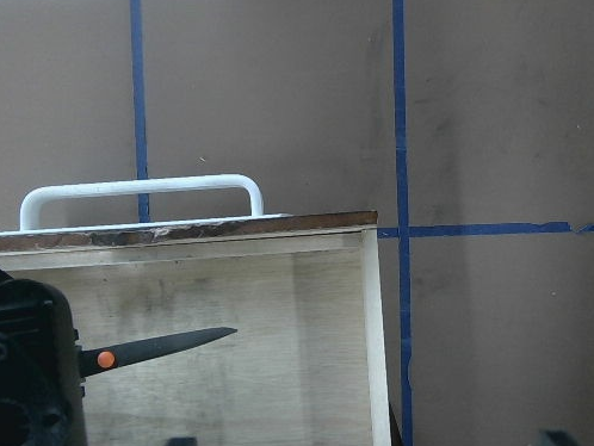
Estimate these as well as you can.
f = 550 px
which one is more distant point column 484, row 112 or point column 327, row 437 From the camera's viewpoint, the farther of point column 484, row 112 and point column 327, row 437 is point column 484, row 112.
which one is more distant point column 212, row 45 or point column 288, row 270 From the camera's viewpoint, the farther of point column 212, row 45 and point column 288, row 270 is point column 212, row 45.
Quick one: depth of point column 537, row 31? In camera coordinates, point column 537, row 31 has a depth of 49.7 cm.
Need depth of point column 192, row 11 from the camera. The camera is separated from point column 192, row 11 by 52.0 cm.
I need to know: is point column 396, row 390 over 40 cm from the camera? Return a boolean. true
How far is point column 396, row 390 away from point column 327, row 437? A straight line from point column 396, row 390 to point column 327, row 437 would be 14.3 cm long.
